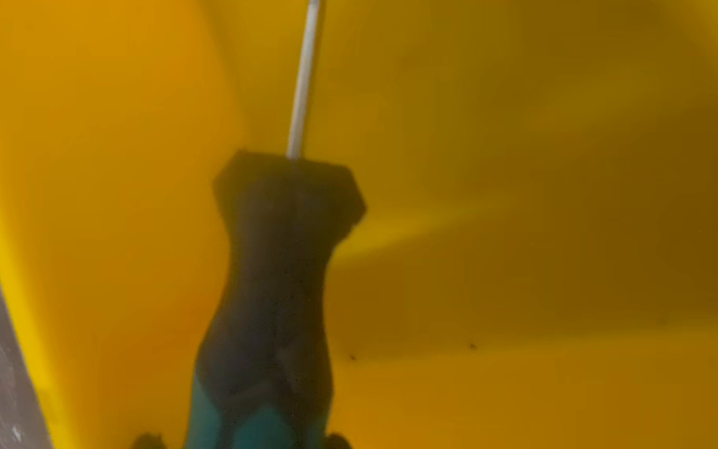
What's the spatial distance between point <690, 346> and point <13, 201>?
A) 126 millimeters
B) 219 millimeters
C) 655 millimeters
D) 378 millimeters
A

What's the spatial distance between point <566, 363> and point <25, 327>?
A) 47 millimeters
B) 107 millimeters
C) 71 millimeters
B

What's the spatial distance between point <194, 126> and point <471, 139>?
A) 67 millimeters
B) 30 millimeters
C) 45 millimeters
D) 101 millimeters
A

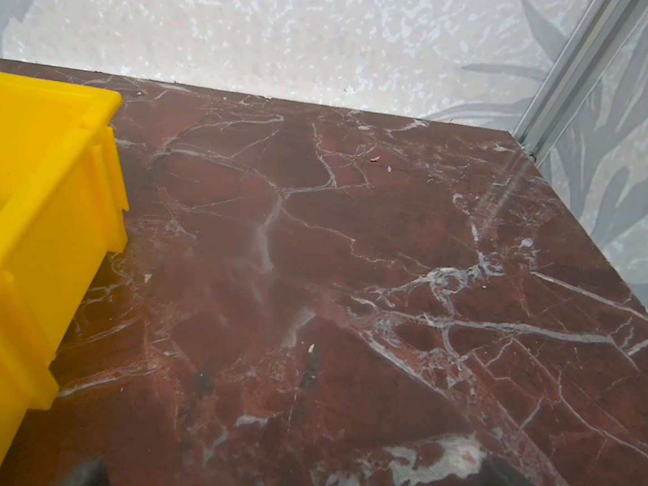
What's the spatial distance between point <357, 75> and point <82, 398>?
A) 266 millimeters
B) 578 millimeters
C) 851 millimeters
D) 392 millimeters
D

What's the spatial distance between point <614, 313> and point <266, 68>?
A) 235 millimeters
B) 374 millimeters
B

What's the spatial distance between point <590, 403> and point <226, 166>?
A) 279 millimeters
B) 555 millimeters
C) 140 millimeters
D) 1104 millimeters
A

